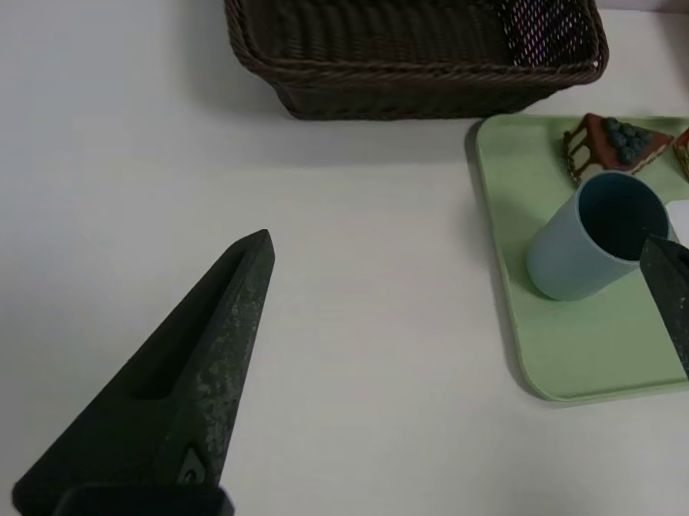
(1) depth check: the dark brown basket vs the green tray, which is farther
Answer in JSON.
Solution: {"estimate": "dark brown basket"}
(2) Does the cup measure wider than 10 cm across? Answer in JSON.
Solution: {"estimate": false}
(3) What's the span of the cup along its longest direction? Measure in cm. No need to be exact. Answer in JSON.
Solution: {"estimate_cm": 11}
